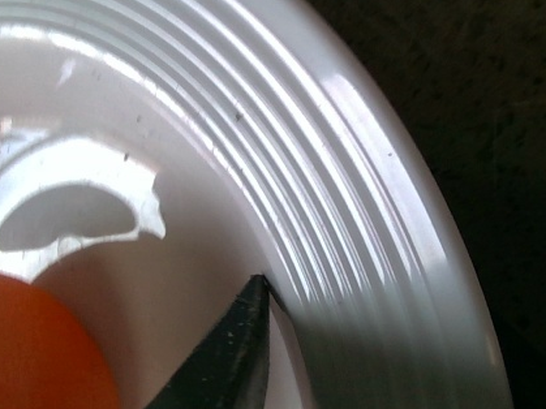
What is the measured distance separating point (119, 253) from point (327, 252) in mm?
63

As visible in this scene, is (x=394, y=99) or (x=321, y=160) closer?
(x=321, y=160)

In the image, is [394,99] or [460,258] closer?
[460,258]

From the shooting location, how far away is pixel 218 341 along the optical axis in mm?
81

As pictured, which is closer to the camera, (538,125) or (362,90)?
(362,90)

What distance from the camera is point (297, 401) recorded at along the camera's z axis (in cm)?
9.7

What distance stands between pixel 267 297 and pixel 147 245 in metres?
0.039

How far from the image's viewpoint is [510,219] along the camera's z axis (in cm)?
9.6

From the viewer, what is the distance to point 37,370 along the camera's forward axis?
0.374 ft

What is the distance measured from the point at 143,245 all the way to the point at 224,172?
0.135 ft

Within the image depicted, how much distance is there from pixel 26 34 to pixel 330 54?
0.074 m

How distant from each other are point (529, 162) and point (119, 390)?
0.346 feet

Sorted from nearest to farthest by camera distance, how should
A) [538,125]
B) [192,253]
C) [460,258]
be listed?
[460,258]
[538,125]
[192,253]

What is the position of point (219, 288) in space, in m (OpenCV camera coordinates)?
(-0.011, 0.018, 0.112)

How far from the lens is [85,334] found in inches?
5.21

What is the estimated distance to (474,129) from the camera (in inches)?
3.85

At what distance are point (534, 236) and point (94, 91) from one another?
9.3 cm

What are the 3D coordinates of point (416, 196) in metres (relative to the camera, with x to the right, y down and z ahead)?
(0.019, -0.001, 0.067)

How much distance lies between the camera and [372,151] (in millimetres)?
70

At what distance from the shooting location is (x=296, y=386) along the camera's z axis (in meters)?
0.095

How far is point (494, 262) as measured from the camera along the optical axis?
3.84 inches

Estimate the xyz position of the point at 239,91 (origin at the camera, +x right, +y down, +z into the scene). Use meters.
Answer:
(-0.005, -0.018, 0.083)

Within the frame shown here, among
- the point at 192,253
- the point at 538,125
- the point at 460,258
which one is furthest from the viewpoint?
the point at 192,253
